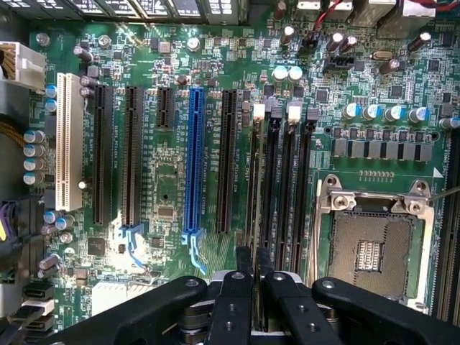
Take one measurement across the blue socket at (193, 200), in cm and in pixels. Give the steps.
Actual size: about 10.8 cm
Edge pixels: (193, 88), (193, 265)
Apparent size = 265 - 88 = 177 px
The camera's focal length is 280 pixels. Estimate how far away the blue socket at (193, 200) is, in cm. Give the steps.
Depth = focal length * actual size / apparent size = 280 * 10.8 / 177 = 17.1 cm
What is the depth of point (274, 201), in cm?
18.2
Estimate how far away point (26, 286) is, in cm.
19.0
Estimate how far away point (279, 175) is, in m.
0.181
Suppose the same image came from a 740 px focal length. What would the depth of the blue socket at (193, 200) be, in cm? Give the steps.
Depth = focal length * actual size / apparent size = 740 * 10.8 / 177 = 45.2 cm
